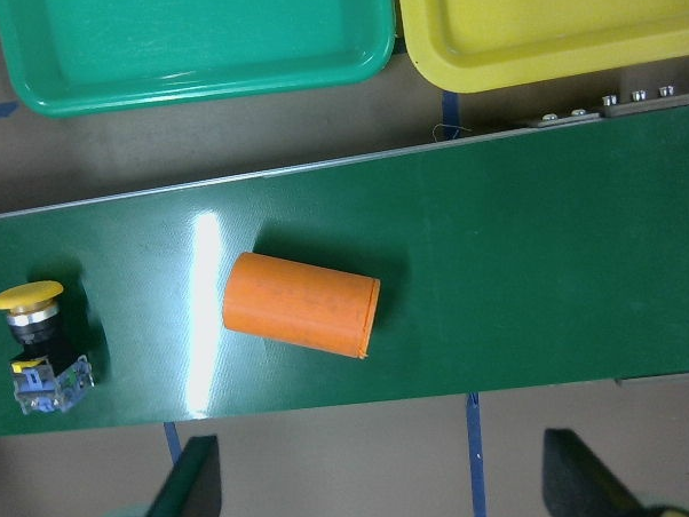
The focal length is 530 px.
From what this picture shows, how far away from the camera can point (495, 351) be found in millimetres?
315

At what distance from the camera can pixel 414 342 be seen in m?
0.319

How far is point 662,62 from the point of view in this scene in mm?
328

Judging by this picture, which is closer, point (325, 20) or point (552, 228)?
point (552, 228)

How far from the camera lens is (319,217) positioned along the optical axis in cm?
30.7

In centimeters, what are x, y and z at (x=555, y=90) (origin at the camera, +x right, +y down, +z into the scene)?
(13.4, -10.7, 33.9)

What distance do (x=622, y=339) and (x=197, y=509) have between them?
26.5cm

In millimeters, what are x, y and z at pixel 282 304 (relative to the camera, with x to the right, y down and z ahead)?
(-33, 24, 281)

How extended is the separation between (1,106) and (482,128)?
1.108ft

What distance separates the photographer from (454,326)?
31.4cm

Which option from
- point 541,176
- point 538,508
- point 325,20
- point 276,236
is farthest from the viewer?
point 538,508

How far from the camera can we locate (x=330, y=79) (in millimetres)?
326

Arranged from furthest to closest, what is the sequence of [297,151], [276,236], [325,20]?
[297,151] → [325,20] → [276,236]

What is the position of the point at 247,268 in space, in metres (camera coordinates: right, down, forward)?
(-0.053, 0.005, 0.291)

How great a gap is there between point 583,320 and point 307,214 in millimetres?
169

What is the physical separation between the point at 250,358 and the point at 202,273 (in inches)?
2.40

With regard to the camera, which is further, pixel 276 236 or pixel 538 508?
pixel 538 508

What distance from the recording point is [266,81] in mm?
331

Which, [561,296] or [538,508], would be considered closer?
[561,296]

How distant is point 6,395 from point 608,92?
0.439m

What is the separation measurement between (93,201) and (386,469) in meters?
0.296

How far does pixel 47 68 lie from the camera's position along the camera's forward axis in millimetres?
353

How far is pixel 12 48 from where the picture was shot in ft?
1.107
